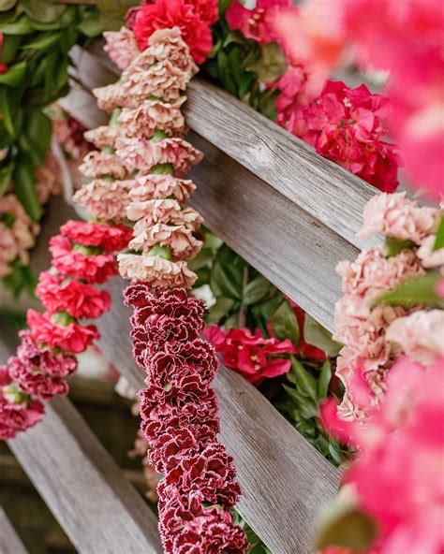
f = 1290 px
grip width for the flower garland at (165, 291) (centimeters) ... 5.2
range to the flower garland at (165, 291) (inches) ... 36.6
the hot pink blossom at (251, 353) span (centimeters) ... 7.4
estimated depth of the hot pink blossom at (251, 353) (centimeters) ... 103.9
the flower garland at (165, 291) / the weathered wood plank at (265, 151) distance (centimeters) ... 12.4
